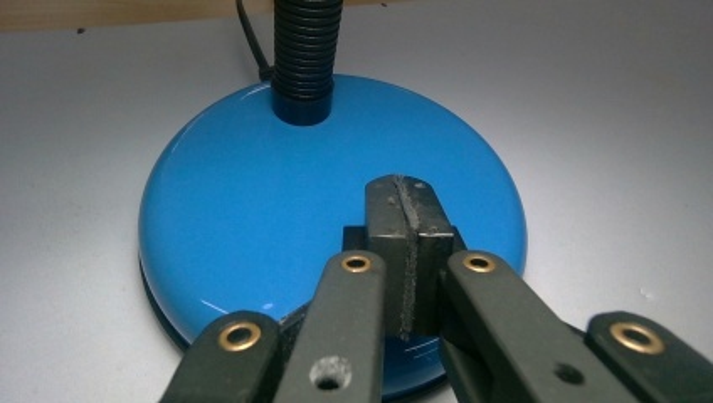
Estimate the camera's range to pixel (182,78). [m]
Depth: 0.199m.
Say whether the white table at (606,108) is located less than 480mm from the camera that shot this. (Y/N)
Y.
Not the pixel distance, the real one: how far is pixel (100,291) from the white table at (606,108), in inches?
Around 10.9in, point to point.
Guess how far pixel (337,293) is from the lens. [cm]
The depth is 6.4cm.
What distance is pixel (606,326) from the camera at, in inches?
2.2in or so.
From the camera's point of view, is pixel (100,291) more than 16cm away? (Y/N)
N.
